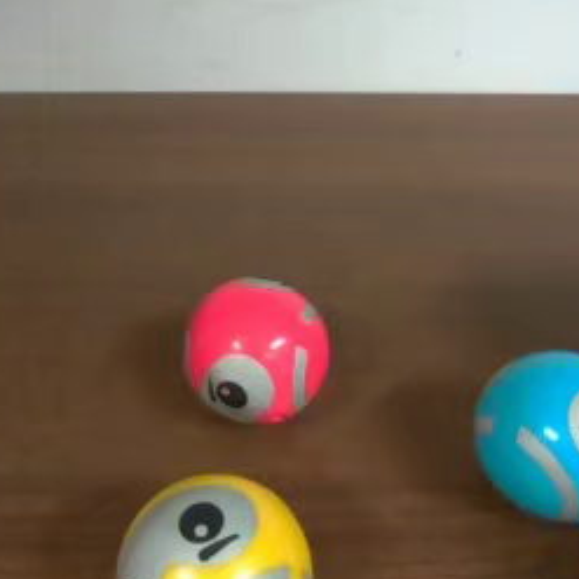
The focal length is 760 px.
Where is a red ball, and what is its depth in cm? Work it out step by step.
Location: (259, 336)
Opposite edges: (256, 280), (256, 423)
Size in the image = 423 − 280 = 143 px
True size ≈ 5.6 cm
Distance = focal length × true size ÷ size in the image = 760 × 5.6 ÷ 143 = 29.8 cm
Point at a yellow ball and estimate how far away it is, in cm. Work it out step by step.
Location: (216, 559)
Opposite edges: (118, 561), (310, 561)
Size in the image = 310 − 118 = 192 px
True size ≈ 5.4 cm
Distance = focal length × true size ÷ size in the image = 760 × 5.4 ÷ 192 = 21.4 cm
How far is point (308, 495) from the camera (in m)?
0.288
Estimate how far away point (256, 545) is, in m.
0.207
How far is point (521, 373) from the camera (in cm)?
27.0
